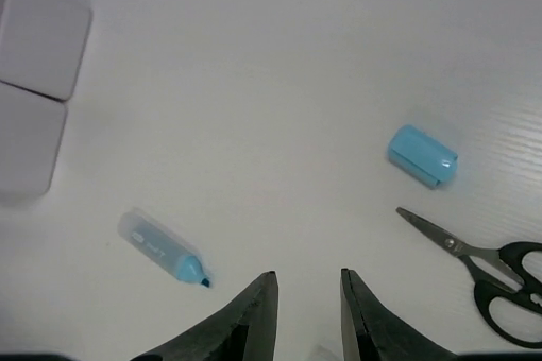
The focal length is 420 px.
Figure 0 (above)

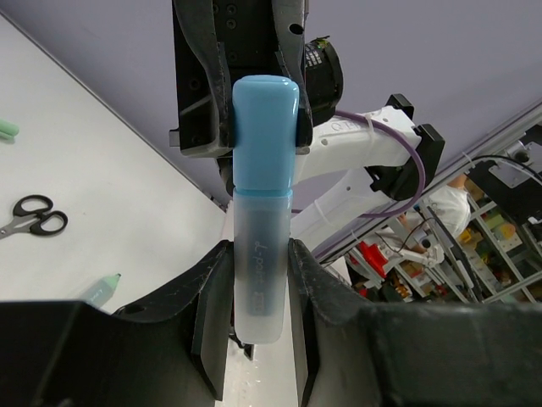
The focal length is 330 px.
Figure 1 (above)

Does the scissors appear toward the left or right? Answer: left
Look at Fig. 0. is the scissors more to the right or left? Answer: right
